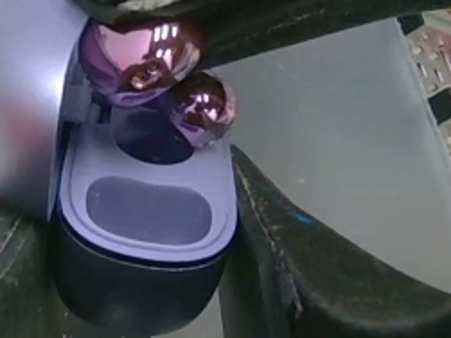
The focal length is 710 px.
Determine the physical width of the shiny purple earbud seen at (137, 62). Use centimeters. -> 1.1cm
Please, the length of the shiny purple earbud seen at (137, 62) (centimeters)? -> Probably 1.6cm.
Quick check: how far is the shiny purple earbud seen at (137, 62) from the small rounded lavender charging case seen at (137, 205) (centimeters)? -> It's about 2.2cm.
